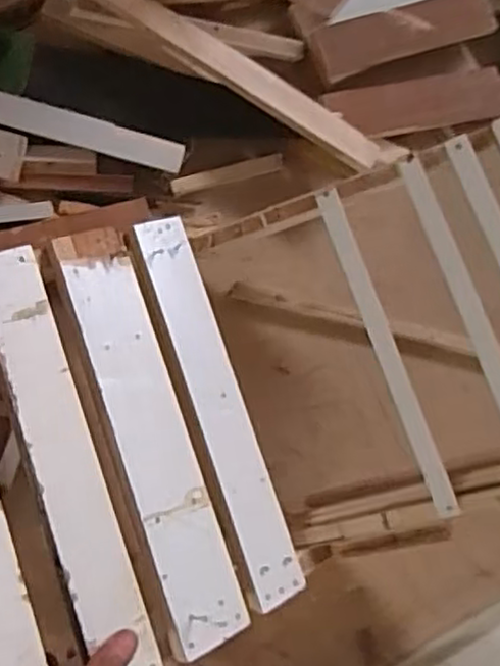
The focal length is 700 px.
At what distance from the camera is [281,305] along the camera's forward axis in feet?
2.39

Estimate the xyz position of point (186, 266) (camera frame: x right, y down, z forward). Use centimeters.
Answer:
(-6.0, -6.0, 61.5)

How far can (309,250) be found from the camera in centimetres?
75.5

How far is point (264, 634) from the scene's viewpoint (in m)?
0.71

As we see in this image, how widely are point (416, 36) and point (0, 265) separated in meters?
0.52

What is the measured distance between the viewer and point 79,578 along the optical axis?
0.50 m

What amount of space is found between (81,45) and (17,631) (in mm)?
540

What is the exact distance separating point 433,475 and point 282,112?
1.200 ft

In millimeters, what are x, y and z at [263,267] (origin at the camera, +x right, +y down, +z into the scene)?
(9, -71, 740)

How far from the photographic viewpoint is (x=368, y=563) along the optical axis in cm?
74.0

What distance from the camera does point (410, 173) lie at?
604 millimetres

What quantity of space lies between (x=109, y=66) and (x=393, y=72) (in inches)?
11.74

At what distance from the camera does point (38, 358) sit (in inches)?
20.16

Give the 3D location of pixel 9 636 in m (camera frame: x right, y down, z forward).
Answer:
(-0.162, 0.199, 0.462)

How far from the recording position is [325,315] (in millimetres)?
734

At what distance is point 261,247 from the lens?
0.73 meters

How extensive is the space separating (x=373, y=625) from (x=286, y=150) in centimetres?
46.7
